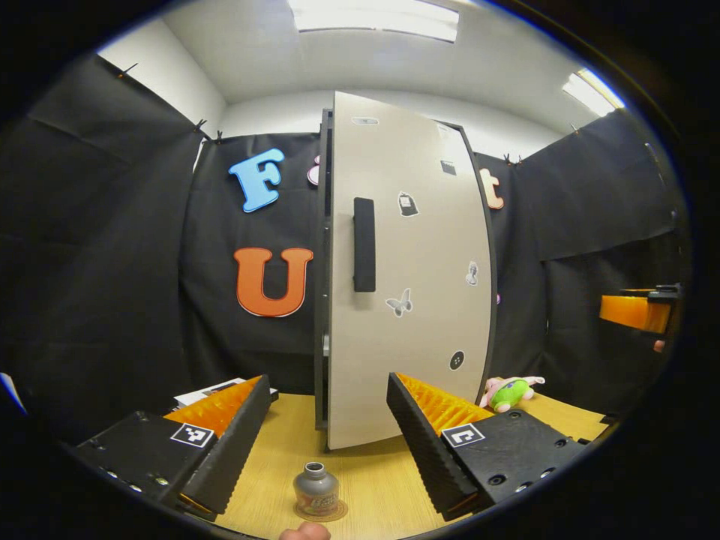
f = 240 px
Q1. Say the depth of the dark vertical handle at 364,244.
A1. 13.3 in

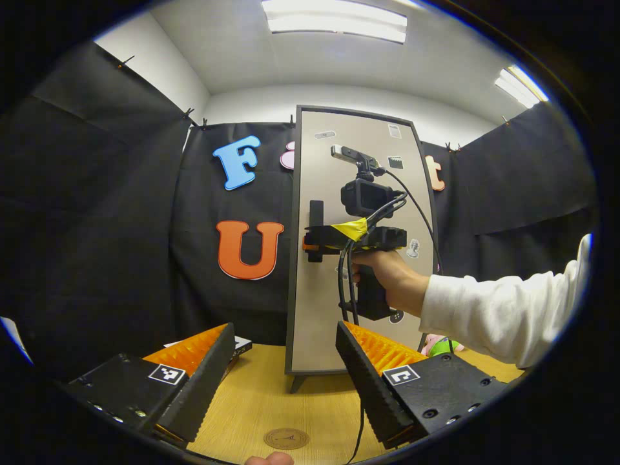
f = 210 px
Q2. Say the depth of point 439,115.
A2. 60.4 in

